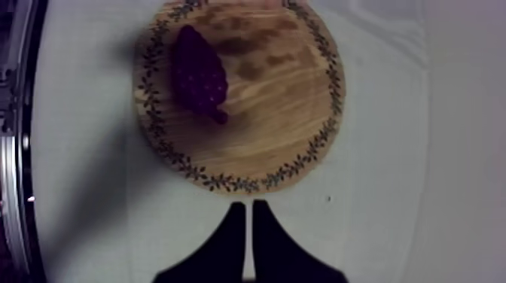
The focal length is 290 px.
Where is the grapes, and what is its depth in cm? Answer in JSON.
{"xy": [197, 71], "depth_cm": 31.7}
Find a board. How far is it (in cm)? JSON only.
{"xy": [286, 98], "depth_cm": 40.5}
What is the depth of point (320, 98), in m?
0.419
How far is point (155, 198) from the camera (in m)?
0.353
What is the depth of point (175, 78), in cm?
32.2
